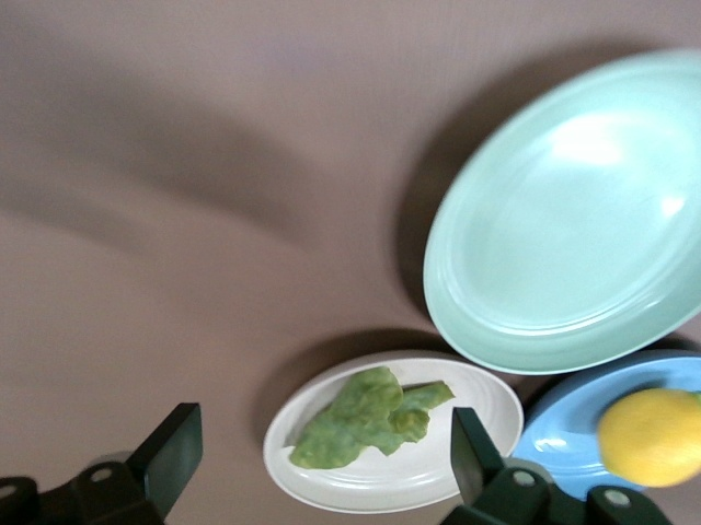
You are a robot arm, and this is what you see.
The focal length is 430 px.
Depth-wise, along the approach, the blue plate located at (563, 265) lies in front of the fingers by 9.8 cm.
Compared with the jaws, the lemon is off to the right.
For the arm to point straight at the blue plate located at (563, 265), its up/down shift in the gripper's own frame is 5.5 cm up.
